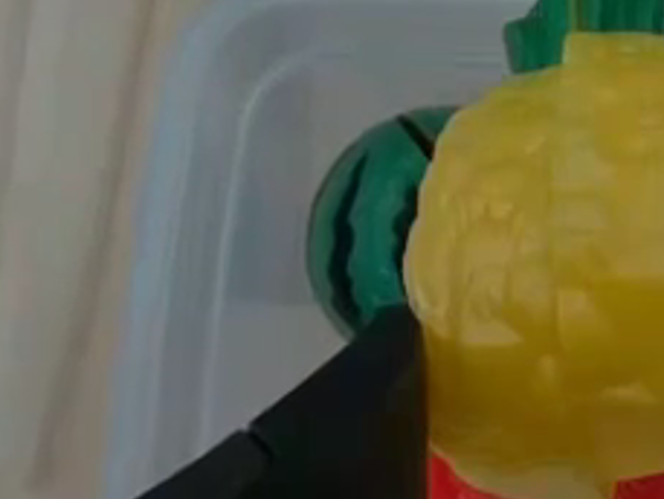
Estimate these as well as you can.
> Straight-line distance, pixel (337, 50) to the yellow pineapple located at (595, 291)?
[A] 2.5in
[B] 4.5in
B
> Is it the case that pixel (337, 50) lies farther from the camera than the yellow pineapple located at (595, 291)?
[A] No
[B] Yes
B
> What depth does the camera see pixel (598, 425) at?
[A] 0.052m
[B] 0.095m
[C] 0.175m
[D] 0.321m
B
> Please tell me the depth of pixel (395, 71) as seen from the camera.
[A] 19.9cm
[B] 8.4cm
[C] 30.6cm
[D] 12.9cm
A
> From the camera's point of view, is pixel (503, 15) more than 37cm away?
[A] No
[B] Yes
A
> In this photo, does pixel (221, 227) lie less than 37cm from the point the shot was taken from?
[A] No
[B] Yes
B
